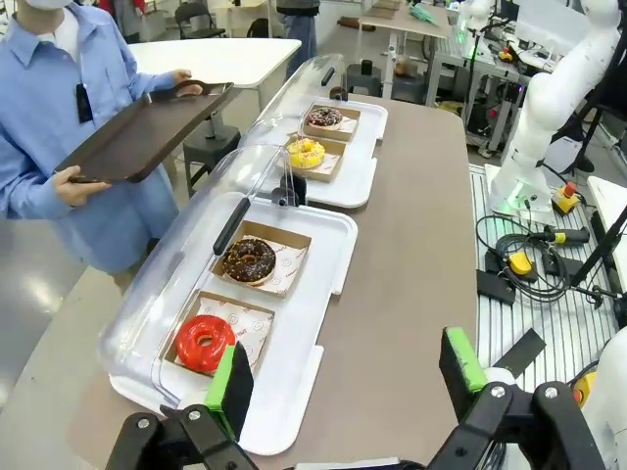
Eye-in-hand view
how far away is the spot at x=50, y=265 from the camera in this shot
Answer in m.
1.642 metres
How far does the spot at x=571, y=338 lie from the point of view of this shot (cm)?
67.9 centimetres
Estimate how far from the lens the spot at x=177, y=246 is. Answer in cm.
44.6 centimetres
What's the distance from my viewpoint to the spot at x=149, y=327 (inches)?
14.6 inches
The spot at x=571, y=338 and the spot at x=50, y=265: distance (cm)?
233.8 centimetres
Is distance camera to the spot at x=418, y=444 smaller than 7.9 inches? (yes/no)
no
